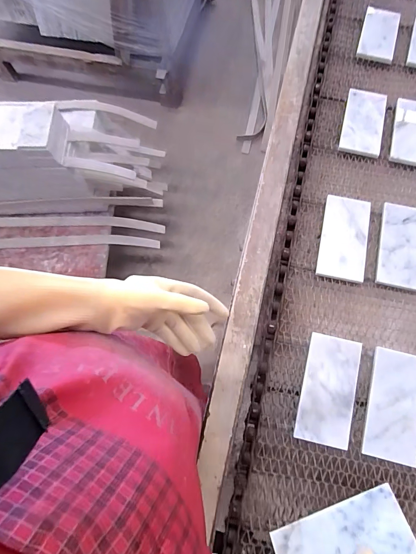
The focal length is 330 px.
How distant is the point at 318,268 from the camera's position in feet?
1.79

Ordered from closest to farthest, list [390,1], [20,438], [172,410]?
[20,438], [172,410], [390,1]

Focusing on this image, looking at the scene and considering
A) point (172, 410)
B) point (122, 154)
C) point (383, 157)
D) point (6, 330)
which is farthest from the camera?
point (122, 154)

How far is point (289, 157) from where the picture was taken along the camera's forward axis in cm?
64.5

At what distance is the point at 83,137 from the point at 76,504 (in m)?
1.21

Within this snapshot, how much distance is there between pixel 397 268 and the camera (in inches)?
20.81

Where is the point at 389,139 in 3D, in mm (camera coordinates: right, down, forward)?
(386, -290, 655)

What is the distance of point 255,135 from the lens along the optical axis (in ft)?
5.81

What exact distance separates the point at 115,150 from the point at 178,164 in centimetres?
58.6

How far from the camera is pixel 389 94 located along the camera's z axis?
69.7cm

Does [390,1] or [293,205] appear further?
[390,1]

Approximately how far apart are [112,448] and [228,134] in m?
1.83

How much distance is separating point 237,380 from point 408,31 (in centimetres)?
92.7

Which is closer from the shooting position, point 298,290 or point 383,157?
point 298,290

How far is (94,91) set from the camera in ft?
6.59

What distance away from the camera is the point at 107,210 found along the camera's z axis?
1.37 meters

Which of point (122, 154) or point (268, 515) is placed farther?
point (122, 154)

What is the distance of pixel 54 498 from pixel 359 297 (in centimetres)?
50.2

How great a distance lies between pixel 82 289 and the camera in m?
0.39

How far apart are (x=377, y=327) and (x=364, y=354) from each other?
0.182 feet

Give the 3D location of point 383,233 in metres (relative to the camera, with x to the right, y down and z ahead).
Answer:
(0.319, -0.079, 0.559)

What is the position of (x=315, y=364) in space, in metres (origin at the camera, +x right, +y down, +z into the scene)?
(0.169, 0.136, 0.487)

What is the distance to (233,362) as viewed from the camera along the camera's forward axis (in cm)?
50.8
